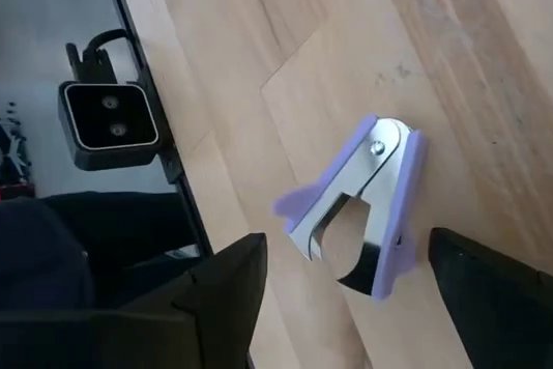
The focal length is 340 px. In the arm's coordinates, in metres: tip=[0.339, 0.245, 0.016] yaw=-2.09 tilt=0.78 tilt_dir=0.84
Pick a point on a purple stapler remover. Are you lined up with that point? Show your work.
Purple stapler remover: pixel (396, 198)
Spot straight below the gripper: (374, 231)
Error right in the picture ≈ 0.013 m
Error up in the picture ≈ 0.017 m
Picture right, in the arm's axes = (cos(yaw), sin(yaw)) = (cos(-2.09), sin(-2.09)) = (-0.496, -0.868)
Picture up, in the arm's axes = (-sin(yaw), cos(yaw)) = (0.868, -0.496)
Move = error right × picture right + error up × picture up = 0.013 × (-0.496, -0.868) + 0.017 × (0.868, -0.496) = (0.008, -0.020) m
Goal = tip + move = (0.339, 0.245) + (0.008, -0.020) = (0.347, 0.225) m
Distance to move = √(0.008² + (-0.020)²) = 0.022 m
Lined up (within 0.02 m)? 0.022 ≥ 0.02, so no
